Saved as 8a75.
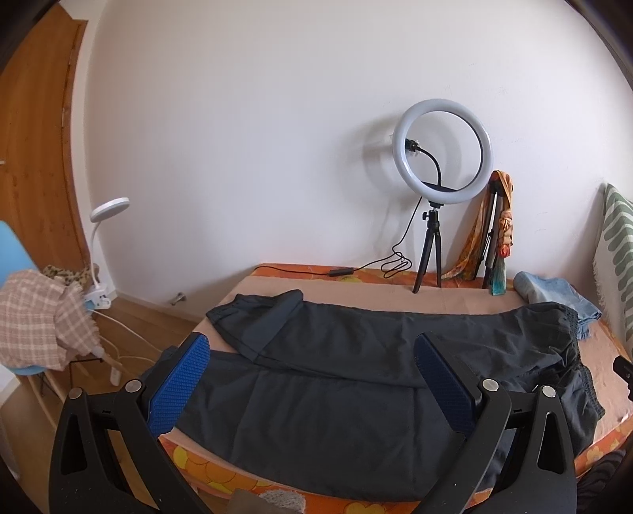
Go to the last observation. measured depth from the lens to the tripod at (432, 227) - 538 millimetres.
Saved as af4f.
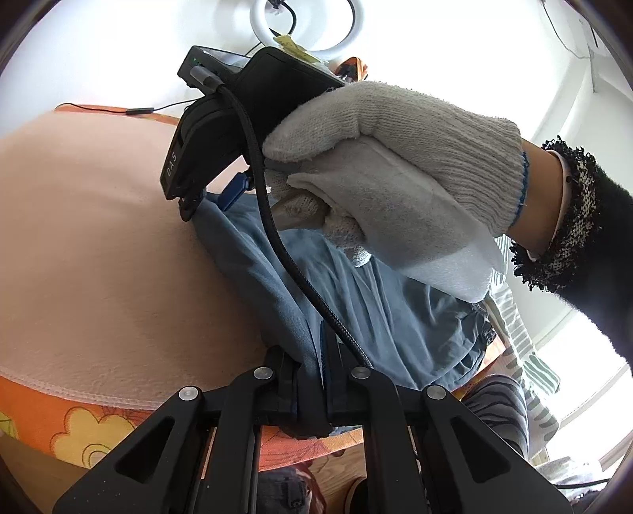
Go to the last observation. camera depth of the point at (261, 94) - 91 millimetres.
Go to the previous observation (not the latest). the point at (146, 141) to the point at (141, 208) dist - 304 millimetres.
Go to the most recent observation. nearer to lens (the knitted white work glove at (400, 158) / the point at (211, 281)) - The knitted white work glove at (400, 158).
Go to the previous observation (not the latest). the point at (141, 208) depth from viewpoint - 865 millimetres.
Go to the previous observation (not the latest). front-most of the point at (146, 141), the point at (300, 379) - The point at (300, 379).
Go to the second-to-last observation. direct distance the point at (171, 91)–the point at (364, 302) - 968 millimetres.
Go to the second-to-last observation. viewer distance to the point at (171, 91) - 615 millimetres.
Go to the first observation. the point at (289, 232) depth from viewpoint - 734 millimetres.
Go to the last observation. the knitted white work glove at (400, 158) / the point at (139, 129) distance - 473 millimetres.
